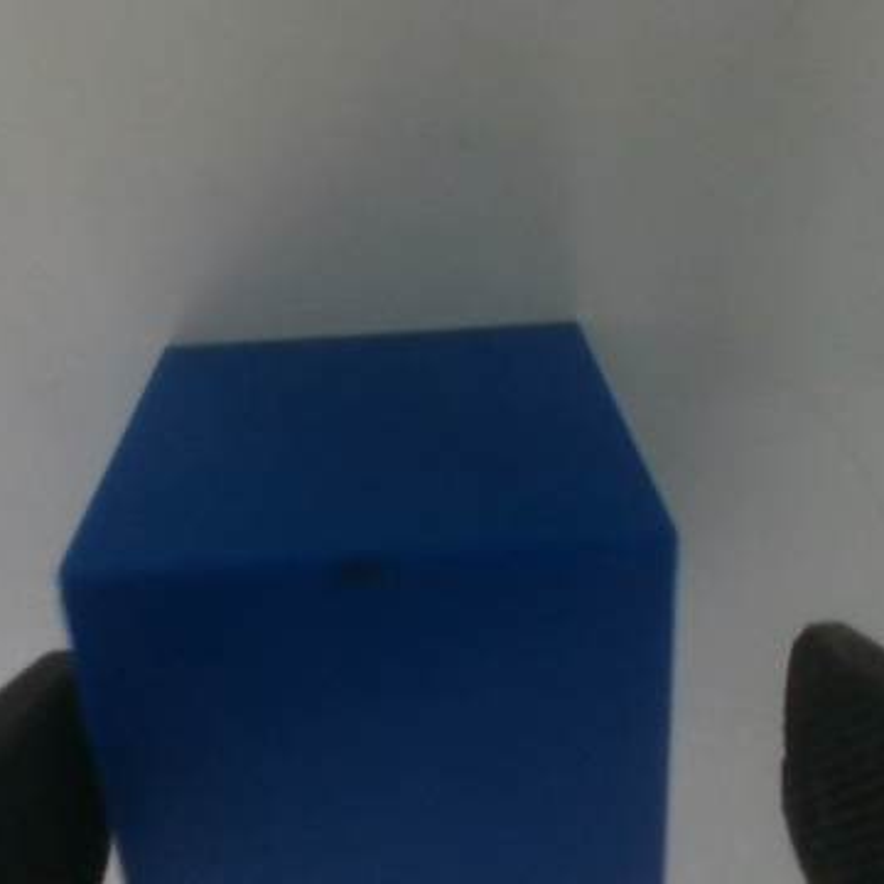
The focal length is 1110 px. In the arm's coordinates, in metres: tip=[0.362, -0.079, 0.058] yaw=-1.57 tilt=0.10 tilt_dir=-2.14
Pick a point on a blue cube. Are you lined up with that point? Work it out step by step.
Blue cube: at (369, 590)
Where the gripper would land: (455, 730)
Error right in the image ~ -0.009 m
Error up in the image ~ 0.027 m
Image right, in the arm's axes = (cos(yaw), sin(yaw)) = (cos(-1.57), sin(-1.57)) = (0.001, -1.000)
Image up, in the arm's axes = (-sin(yaw), cos(yaw)) = (1.000, 0.001)
Move = error right * image right + error up * image up = -0.009 * (0.001, -1.000) + 0.027 * (1.000, 0.001) = (0.027, 0.009) m
New position = tip + move = (0.362, -0.079) + (0.027, 0.009) = (0.389, -0.070) m
Length of the move = sqrt(0.027**2 + 0.009**2) = 0.028 m
Lined up (within 0.02 m)? 0.028 >= 0.02, so no
